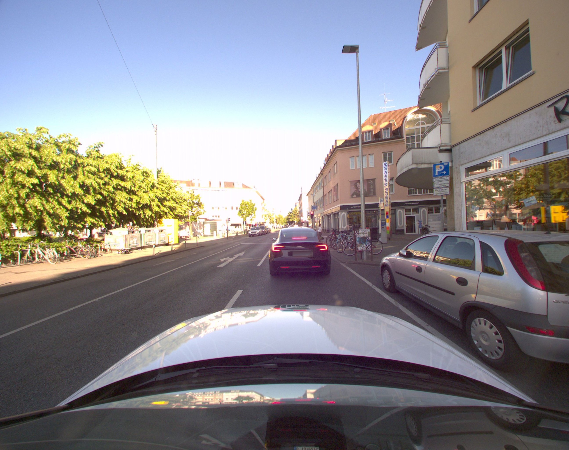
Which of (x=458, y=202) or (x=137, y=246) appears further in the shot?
(x=137, y=246)

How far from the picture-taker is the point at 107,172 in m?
14.2

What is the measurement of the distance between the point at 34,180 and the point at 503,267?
1579 cm

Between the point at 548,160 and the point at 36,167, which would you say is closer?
the point at 548,160

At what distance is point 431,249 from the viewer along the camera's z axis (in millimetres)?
3321

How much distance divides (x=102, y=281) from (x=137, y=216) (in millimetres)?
11973

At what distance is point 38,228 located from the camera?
11.2m

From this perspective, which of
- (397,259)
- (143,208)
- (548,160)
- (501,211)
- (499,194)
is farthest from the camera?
(143,208)

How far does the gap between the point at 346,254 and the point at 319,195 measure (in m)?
35.7

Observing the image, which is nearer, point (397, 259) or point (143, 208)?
point (397, 259)

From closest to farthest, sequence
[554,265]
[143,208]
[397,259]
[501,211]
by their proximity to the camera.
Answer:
[554,265] < [397,259] < [501,211] < [143,208]

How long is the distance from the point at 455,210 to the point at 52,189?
746 inches

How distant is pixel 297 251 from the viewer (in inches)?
229

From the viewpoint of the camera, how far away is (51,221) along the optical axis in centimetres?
1074

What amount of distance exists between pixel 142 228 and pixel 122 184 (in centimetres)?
346

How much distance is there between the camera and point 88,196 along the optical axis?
1211cm

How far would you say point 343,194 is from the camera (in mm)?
27218

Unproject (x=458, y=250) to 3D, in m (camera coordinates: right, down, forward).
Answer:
(2.28, 0.36, 2.86)

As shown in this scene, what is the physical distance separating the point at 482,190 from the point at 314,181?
1576 inches

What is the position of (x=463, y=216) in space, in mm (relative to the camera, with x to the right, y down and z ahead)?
(6703, -258, 8165)

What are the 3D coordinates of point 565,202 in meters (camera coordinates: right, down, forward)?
(7.07, -0.54, 5.43)

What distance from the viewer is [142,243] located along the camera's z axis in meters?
15.7

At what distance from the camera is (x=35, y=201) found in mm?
9780
